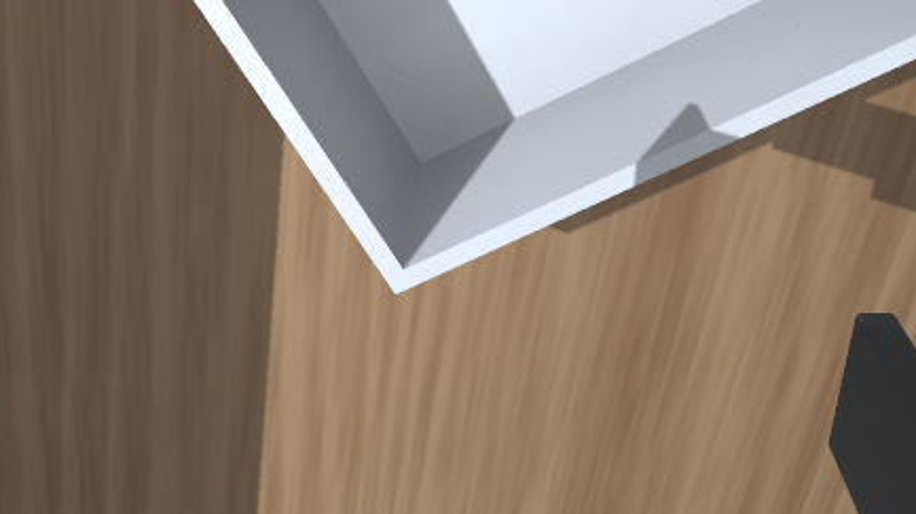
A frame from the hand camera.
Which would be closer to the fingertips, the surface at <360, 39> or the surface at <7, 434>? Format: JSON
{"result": "surface at <360, 39>"}

